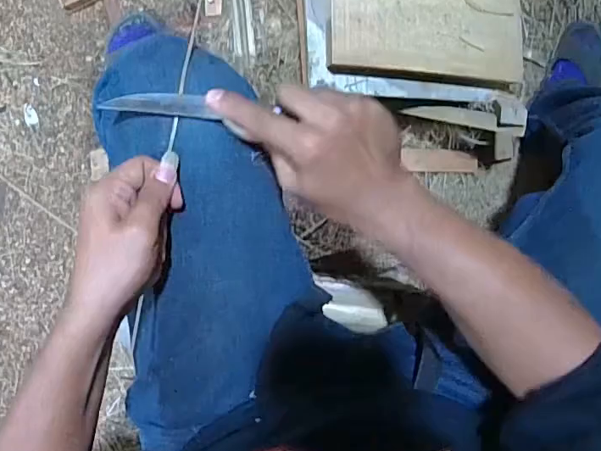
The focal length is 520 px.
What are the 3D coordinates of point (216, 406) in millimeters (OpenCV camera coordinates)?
(-69, 163, 448)

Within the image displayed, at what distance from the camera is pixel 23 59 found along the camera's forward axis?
846 millimetres

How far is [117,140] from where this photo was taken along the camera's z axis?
0.411 meters

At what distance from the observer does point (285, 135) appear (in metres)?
0.366

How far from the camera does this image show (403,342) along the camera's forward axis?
53.6 cm

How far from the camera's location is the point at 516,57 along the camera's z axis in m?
0.680

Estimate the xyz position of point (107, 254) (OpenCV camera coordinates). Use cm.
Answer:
(-12.9, 2.0, 33.5)

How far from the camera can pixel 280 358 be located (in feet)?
1.516

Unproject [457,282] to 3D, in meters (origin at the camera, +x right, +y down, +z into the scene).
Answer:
(0.118, 0.042, 0.375)

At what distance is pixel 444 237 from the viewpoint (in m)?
0.379

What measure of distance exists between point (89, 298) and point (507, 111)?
0.575m

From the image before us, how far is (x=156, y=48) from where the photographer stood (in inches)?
15.52

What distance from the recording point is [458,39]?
65.7 centimetres
